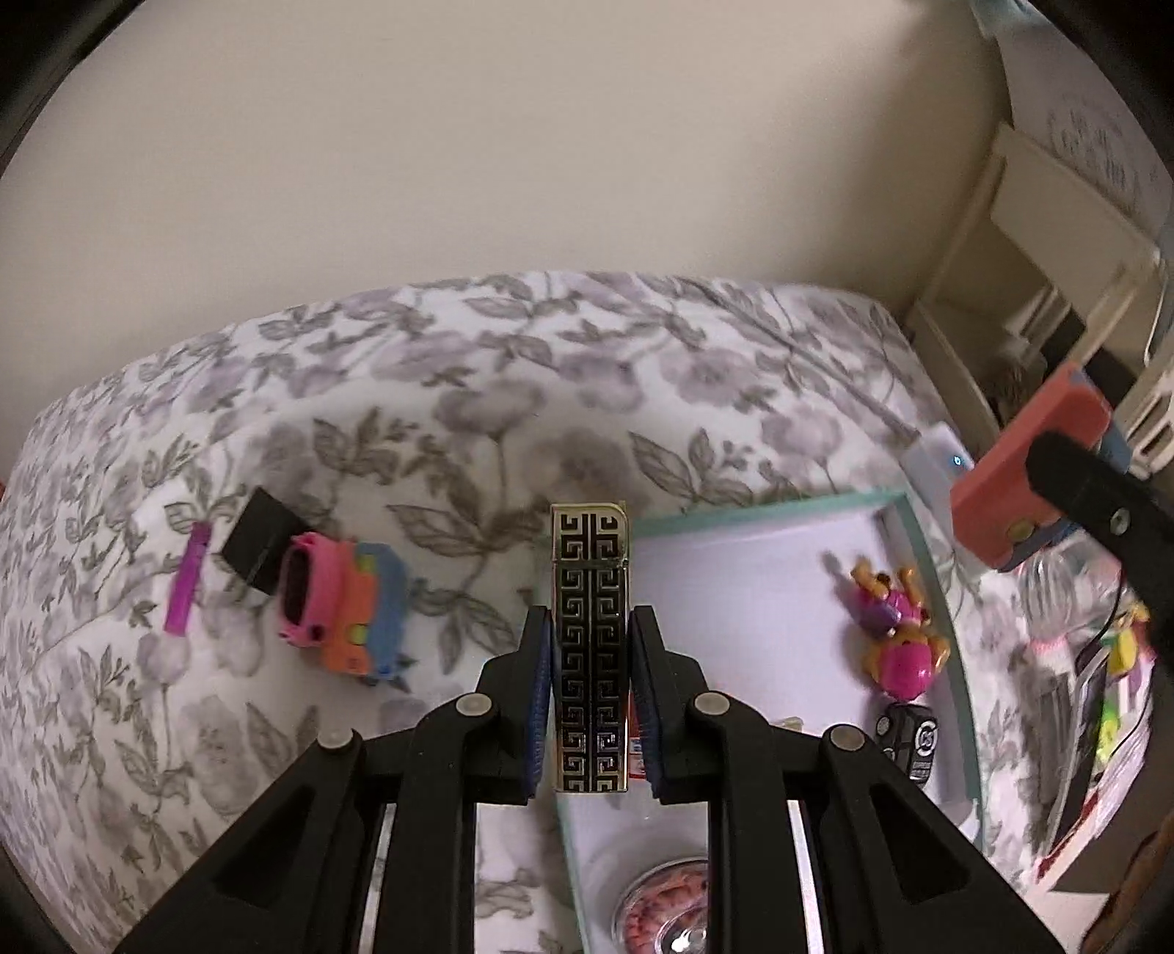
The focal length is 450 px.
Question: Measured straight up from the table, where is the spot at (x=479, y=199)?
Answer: It's 6.9 cm up.

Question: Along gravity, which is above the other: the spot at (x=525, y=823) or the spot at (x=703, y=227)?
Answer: It's the spot at (x=703, y=227).

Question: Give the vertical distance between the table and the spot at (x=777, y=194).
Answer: It's 8.5 cm up.

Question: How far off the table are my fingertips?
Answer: I'd estimate 9.3 cm.

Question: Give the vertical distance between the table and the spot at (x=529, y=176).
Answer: It's 8.7 cm up.

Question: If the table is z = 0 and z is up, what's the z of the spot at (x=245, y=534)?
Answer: It's 2.6 cm up.

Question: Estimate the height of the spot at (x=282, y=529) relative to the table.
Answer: It's 2.6 cm up.

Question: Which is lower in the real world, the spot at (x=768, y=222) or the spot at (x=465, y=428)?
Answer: The spot at (x=465, y=428) is lower.

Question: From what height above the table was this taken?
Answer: The camera is at 22.5 cm.

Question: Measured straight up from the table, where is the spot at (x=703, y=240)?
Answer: Its height is 2.7 cm.

